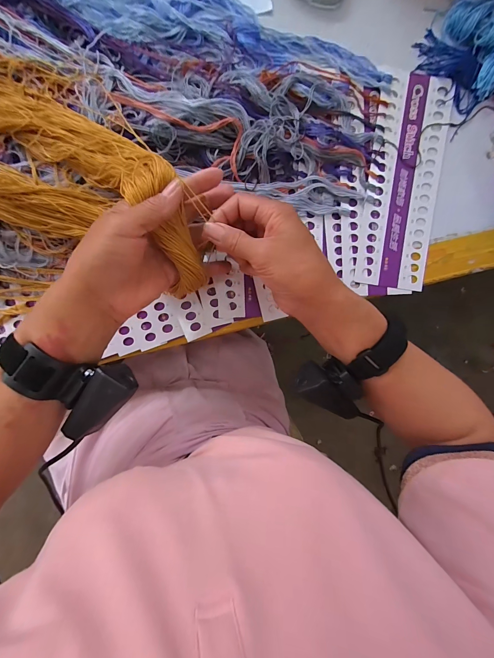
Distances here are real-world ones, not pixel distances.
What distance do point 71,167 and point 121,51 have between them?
137 mm

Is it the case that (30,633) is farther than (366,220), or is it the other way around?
(366,220)

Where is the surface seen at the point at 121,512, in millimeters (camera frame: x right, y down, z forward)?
(-80, 116, 180)

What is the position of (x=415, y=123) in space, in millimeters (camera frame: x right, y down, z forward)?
(195, -237, 329)

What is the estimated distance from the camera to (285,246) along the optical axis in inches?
8.94

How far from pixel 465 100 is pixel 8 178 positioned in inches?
19.38

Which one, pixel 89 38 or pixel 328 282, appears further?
pixel 89 38

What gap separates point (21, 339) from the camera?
21.7 centimetres

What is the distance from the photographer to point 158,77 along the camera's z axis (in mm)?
310

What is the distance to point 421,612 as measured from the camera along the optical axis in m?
0.14

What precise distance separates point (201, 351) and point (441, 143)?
396mm

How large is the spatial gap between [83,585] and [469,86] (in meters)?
0.55

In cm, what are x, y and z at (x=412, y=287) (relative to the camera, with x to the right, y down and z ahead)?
(19.8, -4.9, 34.0)

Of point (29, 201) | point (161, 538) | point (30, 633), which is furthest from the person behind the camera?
point (29, 201)

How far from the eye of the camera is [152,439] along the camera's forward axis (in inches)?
12.61

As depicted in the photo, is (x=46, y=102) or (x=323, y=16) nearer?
(x=46, y=102)

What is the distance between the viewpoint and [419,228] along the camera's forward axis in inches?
13.27

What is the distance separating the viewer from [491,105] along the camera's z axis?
33.0cm

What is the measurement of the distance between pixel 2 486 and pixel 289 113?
0.44 m

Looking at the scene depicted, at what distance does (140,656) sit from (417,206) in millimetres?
430

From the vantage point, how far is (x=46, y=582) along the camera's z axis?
14.9cm

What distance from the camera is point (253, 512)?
0.600ft

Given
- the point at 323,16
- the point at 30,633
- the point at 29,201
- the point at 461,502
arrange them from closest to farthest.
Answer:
the point at 30,633 < the point at 461,502 < the point at 29,201 < the point at 323,16
